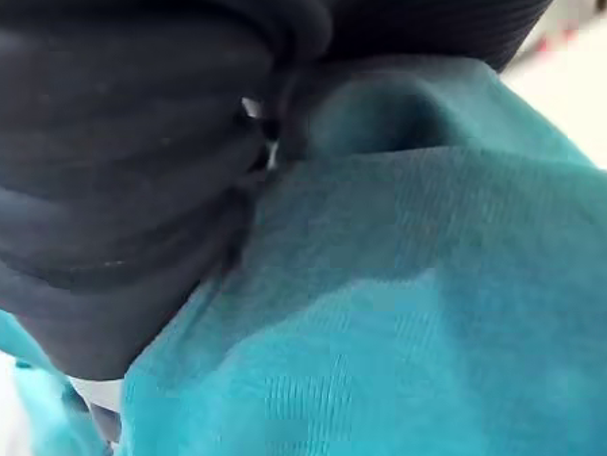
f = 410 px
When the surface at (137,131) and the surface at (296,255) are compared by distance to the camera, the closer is the surface at (137,131).
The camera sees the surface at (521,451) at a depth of 62 mm.
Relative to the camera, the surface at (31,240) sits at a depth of 51 mm.
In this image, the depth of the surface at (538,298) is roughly 64 mm.
